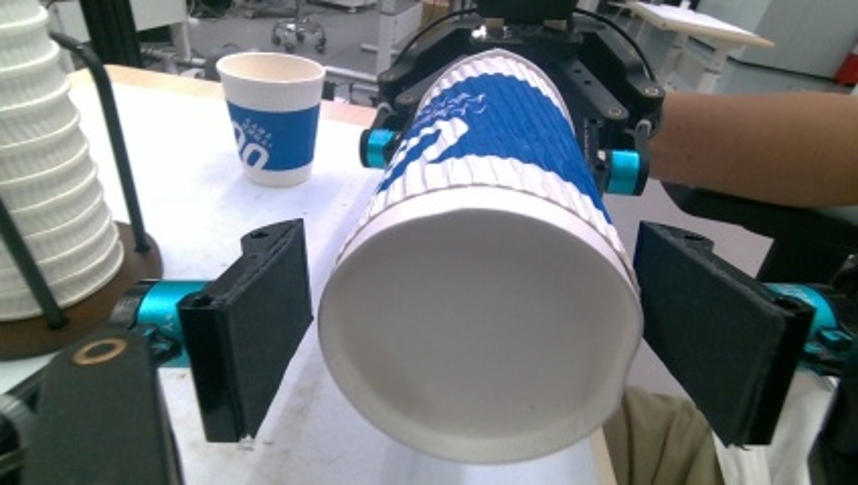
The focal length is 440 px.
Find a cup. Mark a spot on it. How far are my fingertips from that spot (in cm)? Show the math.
Where the fingertips would meet: at (466, 271), depth ≈ 11.4 cm
Cup: at (282, 146), depth ≈ 34.5 cm
Ahead = object depth − fingertip depth = 34.5 − 11.4 = 23.1 cm
Right of the fingertips ≈ -12.5 cm
Down from the fingertips ≈ -8.3 cm
Total distance = √(ahead² + right² + down²) = √(23.1² + (-12.5)² + (-8.3)²) = 27.5 cm
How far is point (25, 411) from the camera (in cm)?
6.2
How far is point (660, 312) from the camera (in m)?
0.093
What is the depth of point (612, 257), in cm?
6.9
